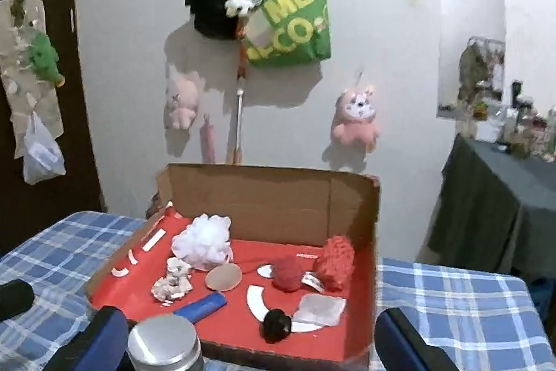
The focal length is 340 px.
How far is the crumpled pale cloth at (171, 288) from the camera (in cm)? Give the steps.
Physical span: about 6.8 cm
Edge pixels: (163, 303), (186, 263)
Span in the image = sqrt((186 - 163)^2 + (303 - 263)^2) = 46 px
Distance = focal length * physical span / span in the image = 340 * 6.8 / 46 = 50.3 cm
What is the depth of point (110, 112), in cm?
166.4
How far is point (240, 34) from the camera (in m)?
1.122
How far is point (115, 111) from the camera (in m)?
1.650
